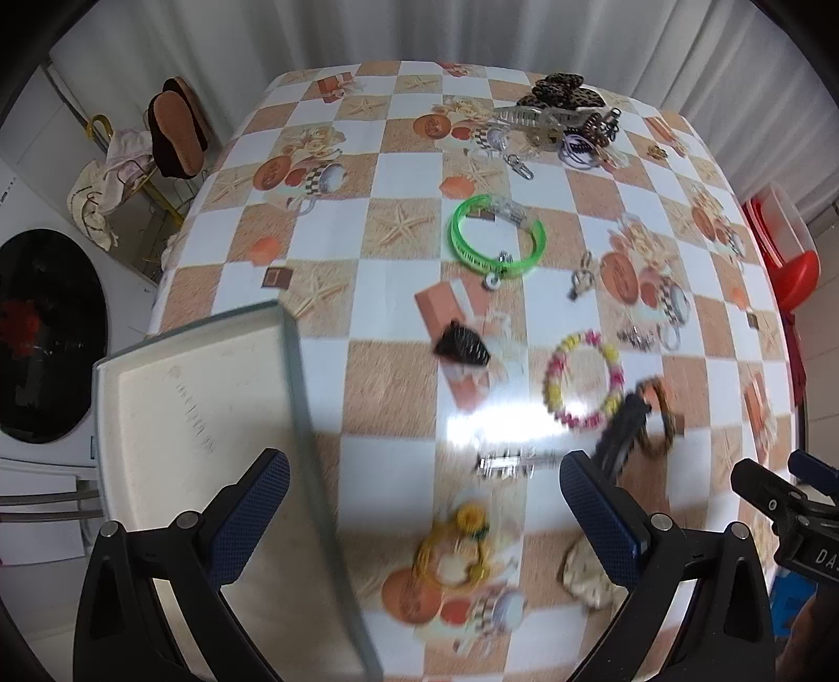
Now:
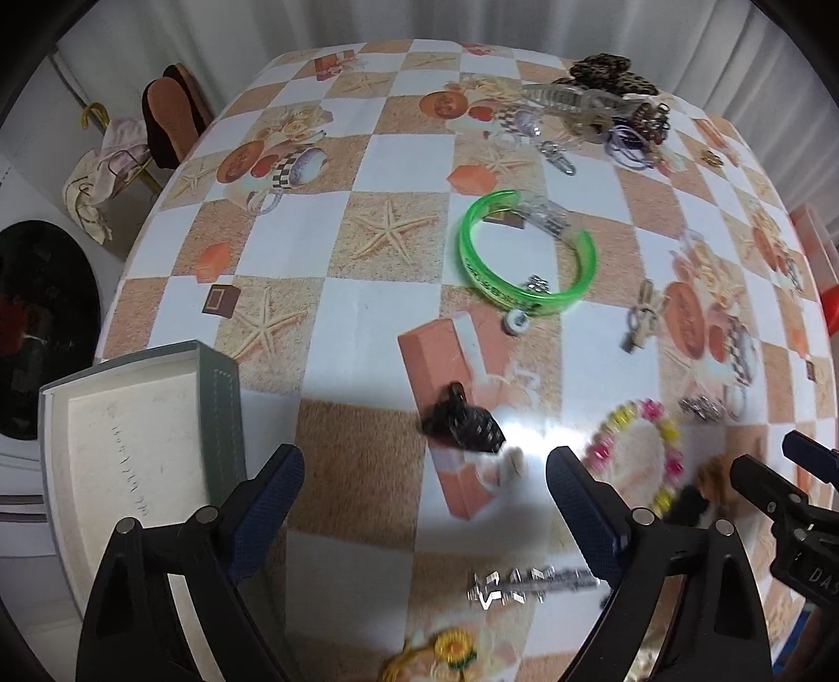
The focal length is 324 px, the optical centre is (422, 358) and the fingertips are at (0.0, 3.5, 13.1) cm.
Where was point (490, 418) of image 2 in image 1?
[479, 341]
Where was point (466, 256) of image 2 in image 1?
[456, 240]
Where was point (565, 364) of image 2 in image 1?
[527, 308]
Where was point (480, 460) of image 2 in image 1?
[475, 371]
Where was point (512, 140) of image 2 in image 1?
[485, 154]
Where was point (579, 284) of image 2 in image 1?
[534, 256]
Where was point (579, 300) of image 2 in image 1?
[534, 267]
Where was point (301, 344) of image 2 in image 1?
[346, 304]
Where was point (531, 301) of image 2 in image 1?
[501, 268]
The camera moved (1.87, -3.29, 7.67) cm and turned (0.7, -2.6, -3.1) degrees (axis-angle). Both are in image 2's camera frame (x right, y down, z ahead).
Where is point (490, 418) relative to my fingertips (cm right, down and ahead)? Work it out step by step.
Match in image 1: (479, 341)
Lens distortion: small
Corrected for the turn = (479, 341) rotated by (-0.7, 2.6, 3.1) degrees = (495, 348)
Disparity in y = 348 - 418 = -70 px
Pixels from centre = 348 - 358 = -10 px
Depth = (focal length * move down - pixels from centre * move ahead) / disparity = (324 * (-3.29) - (-10) * 7.67) / (-70) = (-1065.96 - (-76.7)) / (-70) = -989.26 / (-70) = 14.1 cm
Right of the camera = (x - centre x) * depth / focal length = (490 - 422) * 14.1 / 324 = 3.0 cm
Down from the camera = (y - centre y) * depth / focal length = (418 - 358) * 14.1 / 324 = 2.6 cm
From the fingertips = (right, down, depth) - fingertips = (3.0, 2.6, 14.1) - (0.0, 3.5, 13.1) = (3.0, -0.9, 1.0) cm
Between the fingers? maybe
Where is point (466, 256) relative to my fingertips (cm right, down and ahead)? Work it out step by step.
Match in image 1: (456, 240)
Lens distortion: too large to triangulate
Depth by eye ~ 15.3 cm
Right of the camera ~ 2.1 cm
Down from the camera ~ -5.0 cm
From the fingertips = (right, down, depth) - fingertips = (2.1, -5.0, 15.3) - (0.0, 3.5, 13.1) = (2.1, -8.5, 2.2) cm
Between the fingers? no
